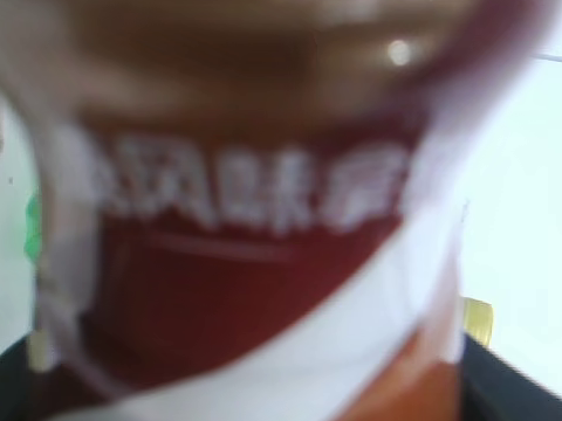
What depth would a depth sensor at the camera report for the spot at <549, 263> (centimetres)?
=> 50.6cm
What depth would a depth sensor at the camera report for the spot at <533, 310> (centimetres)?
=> 50.1cm
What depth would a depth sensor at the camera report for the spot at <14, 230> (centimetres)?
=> 27.2cm
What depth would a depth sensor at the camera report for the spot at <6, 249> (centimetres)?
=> 27.0cm
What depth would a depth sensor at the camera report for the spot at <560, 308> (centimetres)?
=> 50.0cm
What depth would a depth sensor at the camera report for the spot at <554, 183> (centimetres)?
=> 51.2cm
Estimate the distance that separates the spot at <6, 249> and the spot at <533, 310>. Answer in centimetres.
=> 41.9cm
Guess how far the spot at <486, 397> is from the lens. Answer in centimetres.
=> 7.9cm
